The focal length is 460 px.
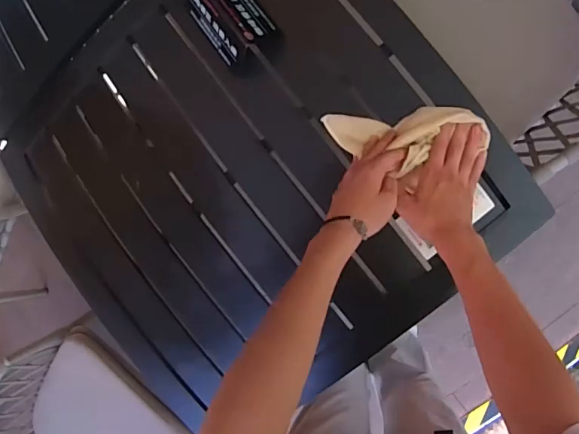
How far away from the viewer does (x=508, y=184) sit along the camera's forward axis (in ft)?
1.879

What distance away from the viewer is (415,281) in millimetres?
638

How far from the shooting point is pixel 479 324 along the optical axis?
426 millimetres

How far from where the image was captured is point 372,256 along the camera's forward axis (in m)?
0.640

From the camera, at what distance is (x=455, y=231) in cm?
48.7

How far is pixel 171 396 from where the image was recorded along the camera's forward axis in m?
0.737

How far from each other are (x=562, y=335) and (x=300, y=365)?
1.229 m

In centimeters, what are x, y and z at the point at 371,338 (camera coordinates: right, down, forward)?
(11.4, 17.4, 63.8)

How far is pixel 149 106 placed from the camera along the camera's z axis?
2.165ft

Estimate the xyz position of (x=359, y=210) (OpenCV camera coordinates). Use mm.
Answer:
(74, -7, 484)

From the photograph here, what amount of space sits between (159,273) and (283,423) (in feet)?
1.216

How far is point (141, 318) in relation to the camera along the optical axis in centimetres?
69.6

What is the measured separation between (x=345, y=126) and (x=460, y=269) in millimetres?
251

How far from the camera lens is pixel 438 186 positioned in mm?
522

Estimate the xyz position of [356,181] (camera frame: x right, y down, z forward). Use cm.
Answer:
(7.3, -3.9, 50.0)

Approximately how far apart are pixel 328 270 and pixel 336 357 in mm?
239
